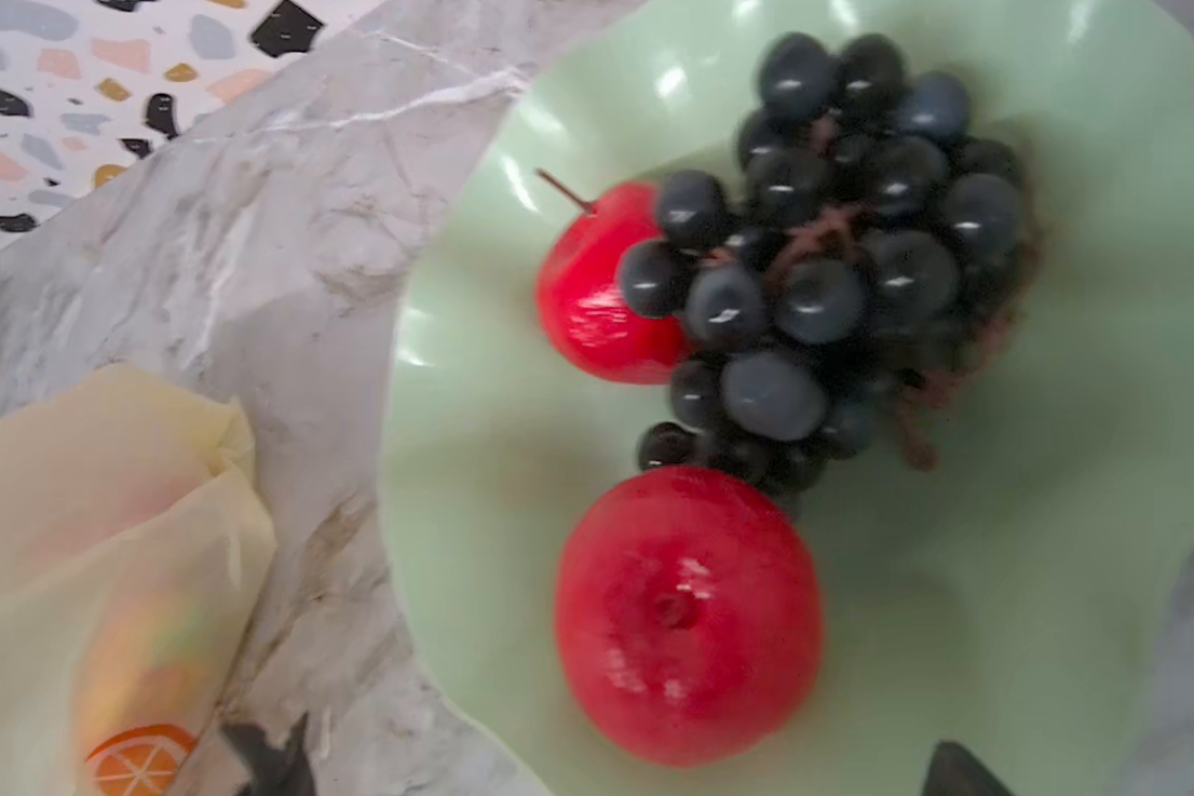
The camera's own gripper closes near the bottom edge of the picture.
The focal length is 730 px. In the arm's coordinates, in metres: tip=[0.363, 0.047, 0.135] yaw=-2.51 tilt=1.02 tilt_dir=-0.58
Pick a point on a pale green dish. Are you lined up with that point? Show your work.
Pale green dish: at (1168, 400)
Spot straight below the gripper: (792, 779)
Gap right in the picture ≈ 0.082 m
Gap up in the picture ≈ 0.065 m
Picture right, in the arm's axes = (cos(yaw), sin(yaw)) = (cos(-2.51), sin(-2.51)) = (-0.807, -0.590)
Picture up, in the arm's axes = (-sin(yaw), cos(yaw)) = (0.590, -0.807)
Move = gap right × picture right + gap up × picture up = 0.082 × (-0.807, -0.590) + 0.065 × (0.590, -0.807) = (-0.028, -0.101) m
Target = tip + move = (0.363, 0.047) + (-0.028, -0.101) = (0.335, -0.054) m
Distance to move = √((-0.028)² + (-0.101)²) = 0.105 m
Lined up (within 0.02 m)? 0.105 ≥ 0.02, so no
